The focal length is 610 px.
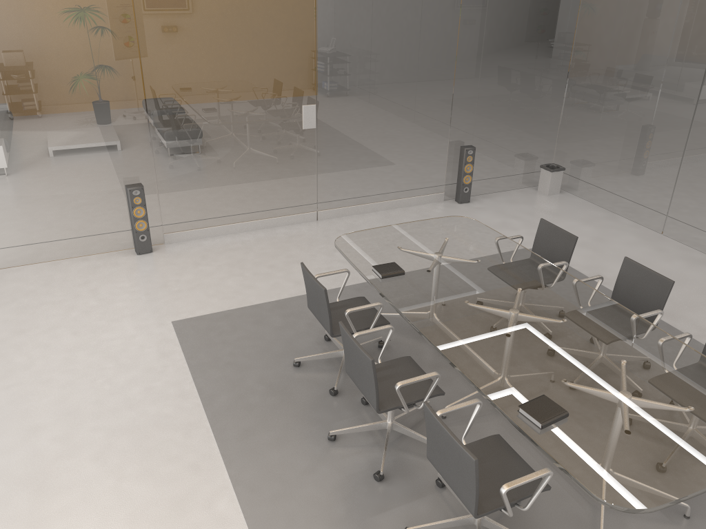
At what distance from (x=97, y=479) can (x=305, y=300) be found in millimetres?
2331

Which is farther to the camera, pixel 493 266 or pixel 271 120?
pixel 271 120

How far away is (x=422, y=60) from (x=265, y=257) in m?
2.80

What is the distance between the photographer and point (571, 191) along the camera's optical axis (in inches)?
315

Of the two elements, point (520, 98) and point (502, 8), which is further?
point (520, 98)

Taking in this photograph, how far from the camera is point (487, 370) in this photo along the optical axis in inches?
130

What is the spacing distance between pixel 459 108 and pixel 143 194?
373cm

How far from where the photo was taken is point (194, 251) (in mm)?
6226

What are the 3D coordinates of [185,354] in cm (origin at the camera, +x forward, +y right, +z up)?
(461, -126, -68)

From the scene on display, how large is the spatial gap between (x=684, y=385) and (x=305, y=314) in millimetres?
2902

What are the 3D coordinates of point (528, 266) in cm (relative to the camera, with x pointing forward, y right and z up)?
(445, 128, -1)

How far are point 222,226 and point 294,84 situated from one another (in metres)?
1.68

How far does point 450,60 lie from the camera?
6901 mm

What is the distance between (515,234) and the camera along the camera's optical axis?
6.78 metres

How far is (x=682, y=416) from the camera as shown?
299 centimetres

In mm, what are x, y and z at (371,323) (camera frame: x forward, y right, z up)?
(4143, 128, -399)

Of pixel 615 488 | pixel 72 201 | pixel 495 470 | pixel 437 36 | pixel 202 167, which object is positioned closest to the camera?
pixel 615 488

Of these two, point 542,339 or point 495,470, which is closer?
point 495,470

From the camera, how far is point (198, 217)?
6404 millimetres

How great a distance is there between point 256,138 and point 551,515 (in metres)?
4.52

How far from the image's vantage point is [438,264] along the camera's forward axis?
4444mm

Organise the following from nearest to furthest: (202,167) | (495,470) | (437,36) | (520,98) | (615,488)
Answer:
(615,488)
(495,470)
(202,167)
(437,36)
(520,98)

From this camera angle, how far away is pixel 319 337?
4845 mm
